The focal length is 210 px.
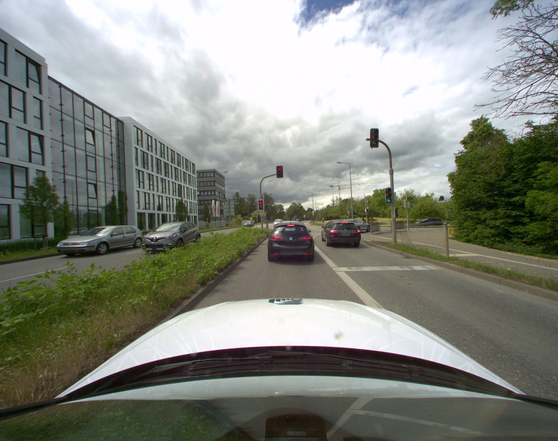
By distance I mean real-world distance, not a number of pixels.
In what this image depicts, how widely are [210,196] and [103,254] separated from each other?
67922 millimetres

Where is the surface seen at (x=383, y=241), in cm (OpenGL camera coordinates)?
(600, -131, -1251)

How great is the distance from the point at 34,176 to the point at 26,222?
434cm

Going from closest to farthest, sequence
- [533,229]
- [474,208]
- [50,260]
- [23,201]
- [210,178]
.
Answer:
[533,229] < [50,260] < [474,208] < [23,201] < [210,178]

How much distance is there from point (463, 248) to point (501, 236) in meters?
2.03

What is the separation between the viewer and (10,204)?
1803cm

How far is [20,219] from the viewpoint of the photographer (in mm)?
18660

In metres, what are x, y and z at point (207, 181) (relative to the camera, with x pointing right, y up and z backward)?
(-27.44, 13.50, -75.74)

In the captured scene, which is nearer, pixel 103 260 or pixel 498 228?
pixel 103 260

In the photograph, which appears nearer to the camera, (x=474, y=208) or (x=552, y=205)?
(x=552, y=205)

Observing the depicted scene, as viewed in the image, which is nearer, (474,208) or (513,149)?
(513,149)

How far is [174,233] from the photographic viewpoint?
10.9m

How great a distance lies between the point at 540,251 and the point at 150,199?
44942 millimetres

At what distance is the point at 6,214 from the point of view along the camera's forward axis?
1799cm

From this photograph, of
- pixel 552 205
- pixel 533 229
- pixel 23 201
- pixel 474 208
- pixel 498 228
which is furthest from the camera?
pixel 23 201

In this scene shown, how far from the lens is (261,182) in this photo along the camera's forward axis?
2129cm

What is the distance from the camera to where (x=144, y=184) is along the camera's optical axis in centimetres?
3595

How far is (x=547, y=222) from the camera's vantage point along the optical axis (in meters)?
8.28

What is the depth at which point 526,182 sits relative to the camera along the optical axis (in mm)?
9680

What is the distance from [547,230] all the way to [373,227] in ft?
38.6

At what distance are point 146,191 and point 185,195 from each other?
1459 centimetres

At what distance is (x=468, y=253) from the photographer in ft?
29.4

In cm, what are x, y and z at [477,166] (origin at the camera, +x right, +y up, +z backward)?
(1037, 279, -1113)
